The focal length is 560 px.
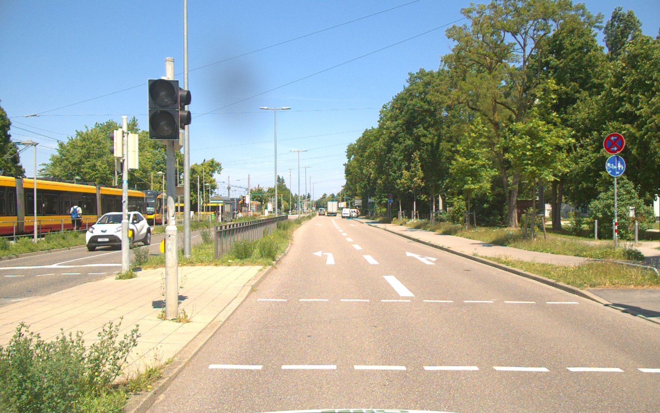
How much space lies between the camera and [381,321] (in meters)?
7.66

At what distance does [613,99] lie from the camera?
30.7 m

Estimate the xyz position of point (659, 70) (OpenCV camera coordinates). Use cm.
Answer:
(1612, -628, 2759)

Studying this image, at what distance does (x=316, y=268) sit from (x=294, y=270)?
2.52ft

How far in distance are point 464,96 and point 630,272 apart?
85.4ft

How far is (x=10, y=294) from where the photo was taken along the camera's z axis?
35.3ft

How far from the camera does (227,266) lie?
1387 cm

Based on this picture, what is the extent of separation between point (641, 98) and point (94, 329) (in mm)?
28349

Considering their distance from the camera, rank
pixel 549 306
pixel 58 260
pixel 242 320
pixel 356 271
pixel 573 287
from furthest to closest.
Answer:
1. pixel 58 260
2. pixel 356 271
3. pixel 573 287
4. pixel 549 306
5. pixel 242 320

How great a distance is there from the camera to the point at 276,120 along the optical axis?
41486mm

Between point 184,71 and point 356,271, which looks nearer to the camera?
point 356,271

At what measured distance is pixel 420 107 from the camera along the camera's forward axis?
58224 millimetres

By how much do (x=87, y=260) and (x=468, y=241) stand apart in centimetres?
1549

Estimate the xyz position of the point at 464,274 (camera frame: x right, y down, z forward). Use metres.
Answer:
(3.08, 1.63, 13.25)

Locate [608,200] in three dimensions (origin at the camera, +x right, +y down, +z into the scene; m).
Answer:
(12.80, -0.14, 26.02)

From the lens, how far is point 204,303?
28.6ft

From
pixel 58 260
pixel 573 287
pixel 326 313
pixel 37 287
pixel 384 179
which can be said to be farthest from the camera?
pixel 384 179

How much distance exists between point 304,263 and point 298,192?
5460 cm

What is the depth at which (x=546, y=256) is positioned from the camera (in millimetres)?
16653

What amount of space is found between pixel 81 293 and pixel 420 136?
51286mm

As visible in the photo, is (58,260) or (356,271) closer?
(356,271)

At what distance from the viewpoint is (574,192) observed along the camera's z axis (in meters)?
31.6
